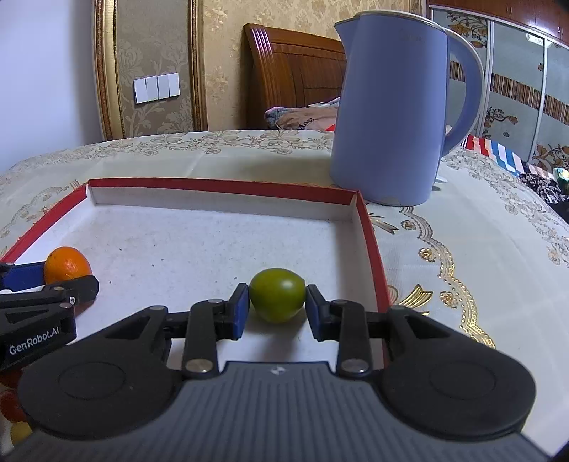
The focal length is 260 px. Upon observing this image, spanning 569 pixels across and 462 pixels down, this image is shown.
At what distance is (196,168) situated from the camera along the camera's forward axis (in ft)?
1.204

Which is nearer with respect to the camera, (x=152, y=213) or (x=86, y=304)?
(x=86, y=304)

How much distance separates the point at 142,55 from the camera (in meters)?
0.681

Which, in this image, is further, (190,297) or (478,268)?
(478,268)

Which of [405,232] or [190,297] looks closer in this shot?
[190,297]

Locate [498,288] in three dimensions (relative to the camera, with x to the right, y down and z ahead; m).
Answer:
(0.204, 0.058, 0.176)

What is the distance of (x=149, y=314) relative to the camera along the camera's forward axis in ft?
0.268

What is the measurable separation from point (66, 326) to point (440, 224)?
33.8cm

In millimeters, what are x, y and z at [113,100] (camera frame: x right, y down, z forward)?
(-538, -412, 679)

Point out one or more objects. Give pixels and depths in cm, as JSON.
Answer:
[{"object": "small green fruit", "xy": [277, 299], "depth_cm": 12.9}, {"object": "mandarin", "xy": [67, 264], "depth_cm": 14.7}]

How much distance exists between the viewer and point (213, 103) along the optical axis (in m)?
0.998

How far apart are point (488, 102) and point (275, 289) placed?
3497mm

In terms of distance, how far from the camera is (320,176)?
0.349 metres

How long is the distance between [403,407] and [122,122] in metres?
0.982

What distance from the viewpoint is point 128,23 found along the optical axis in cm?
58.2

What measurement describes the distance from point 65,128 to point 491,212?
3.812ft

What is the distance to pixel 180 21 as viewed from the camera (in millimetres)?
701

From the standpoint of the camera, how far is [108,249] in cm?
21.5
